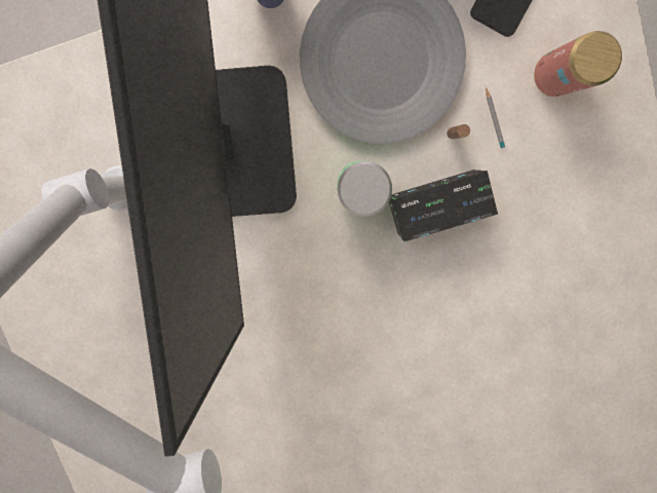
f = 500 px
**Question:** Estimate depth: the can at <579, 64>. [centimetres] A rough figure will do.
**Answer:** Maybe 63 cm.

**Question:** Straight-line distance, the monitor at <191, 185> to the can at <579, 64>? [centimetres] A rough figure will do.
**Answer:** Roughly 50 cm in a straight line.

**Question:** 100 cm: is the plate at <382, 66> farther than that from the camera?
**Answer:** no

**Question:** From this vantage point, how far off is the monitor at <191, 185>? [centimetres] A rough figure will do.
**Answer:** Roughly 50 cm from the viewpoint.

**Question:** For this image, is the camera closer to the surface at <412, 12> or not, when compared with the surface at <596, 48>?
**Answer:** no

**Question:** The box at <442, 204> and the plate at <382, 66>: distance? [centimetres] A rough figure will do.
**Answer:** Close to 23 cm.

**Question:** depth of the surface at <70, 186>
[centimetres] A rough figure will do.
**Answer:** 60 cm, roughly.

